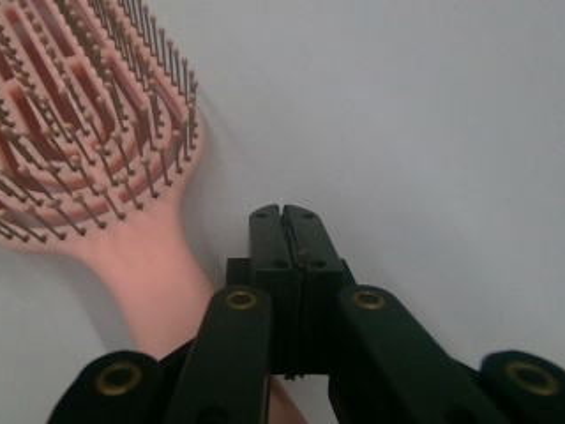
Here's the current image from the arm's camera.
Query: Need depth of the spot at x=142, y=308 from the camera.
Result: 7.9 cm
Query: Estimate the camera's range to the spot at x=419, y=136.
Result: 13.8 cm
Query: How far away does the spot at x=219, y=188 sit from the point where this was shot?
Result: 11.9 cm
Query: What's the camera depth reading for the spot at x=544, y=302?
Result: 12.3 cm
